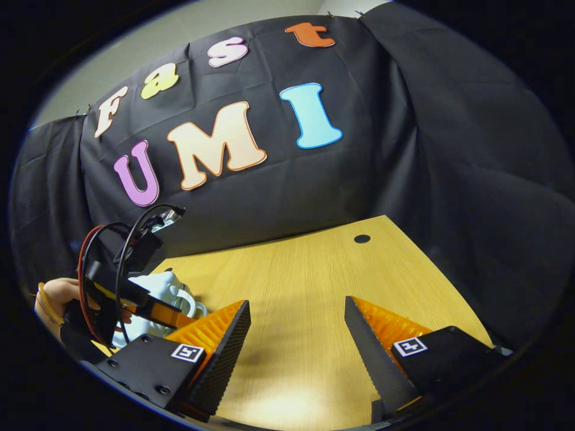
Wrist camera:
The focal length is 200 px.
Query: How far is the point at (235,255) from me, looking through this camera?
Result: about 76.5 cm
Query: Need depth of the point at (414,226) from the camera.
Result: about 77.8 cm
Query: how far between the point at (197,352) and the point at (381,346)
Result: about 9.5 cm
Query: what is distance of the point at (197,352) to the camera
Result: about 6.3 cm
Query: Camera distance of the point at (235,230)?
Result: about 79.1 cm
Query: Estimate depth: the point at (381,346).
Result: about 6.9 cm
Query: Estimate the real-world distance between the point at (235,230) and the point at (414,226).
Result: about 82.9 cm
